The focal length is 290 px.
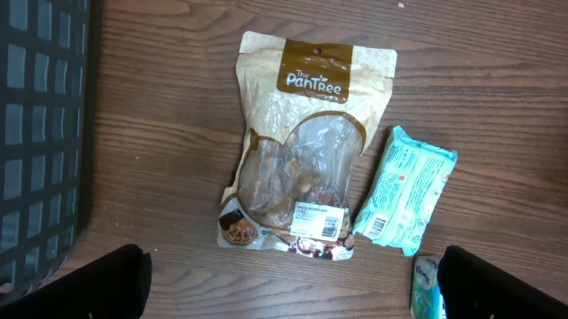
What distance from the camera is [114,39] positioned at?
29.6 cm

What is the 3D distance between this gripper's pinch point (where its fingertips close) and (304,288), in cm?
26.9

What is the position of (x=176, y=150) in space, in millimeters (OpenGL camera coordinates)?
(-119, 11, -312)

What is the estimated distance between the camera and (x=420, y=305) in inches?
12.40

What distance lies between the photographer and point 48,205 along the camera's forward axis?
227 millimetres

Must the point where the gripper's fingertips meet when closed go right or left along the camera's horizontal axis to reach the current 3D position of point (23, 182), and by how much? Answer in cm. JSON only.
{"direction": "left", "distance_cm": 18.0}

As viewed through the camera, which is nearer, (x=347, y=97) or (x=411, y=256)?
(x=347, y=97)

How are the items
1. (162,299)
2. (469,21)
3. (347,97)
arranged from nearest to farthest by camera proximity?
(347,97)
(469,21)
(162,299)

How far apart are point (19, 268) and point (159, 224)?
0.415ft

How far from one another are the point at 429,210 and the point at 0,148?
35.6 cm

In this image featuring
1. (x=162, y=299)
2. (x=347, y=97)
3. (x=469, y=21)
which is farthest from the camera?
(x=162, y=299)

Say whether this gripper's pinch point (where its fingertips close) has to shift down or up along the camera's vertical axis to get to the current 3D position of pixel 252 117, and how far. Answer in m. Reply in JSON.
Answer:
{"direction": "up", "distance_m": 0.075}

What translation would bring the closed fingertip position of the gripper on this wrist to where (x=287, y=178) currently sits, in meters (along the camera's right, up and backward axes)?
(0.002, 0.015, -0.194)

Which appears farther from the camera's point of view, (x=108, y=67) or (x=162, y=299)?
(x=162, y=299)

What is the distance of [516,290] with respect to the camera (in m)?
0.06

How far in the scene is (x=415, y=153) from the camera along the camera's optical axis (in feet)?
0.95

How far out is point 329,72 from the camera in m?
0.28

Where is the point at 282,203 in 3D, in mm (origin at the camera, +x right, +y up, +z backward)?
(-3, -43, -288)

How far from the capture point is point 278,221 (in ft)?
0.96

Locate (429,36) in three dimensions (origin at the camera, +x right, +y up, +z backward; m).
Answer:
(0.155, 0.133, -0.307)

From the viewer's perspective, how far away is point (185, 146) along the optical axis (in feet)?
1.02

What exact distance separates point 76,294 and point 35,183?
19.8 cm

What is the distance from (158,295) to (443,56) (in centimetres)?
41.8

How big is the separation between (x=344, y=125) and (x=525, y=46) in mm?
224

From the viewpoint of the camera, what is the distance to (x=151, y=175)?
31.4 cm

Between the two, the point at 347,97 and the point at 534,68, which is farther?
the point at 534,68

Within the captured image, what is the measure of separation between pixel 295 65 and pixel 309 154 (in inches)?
3.51
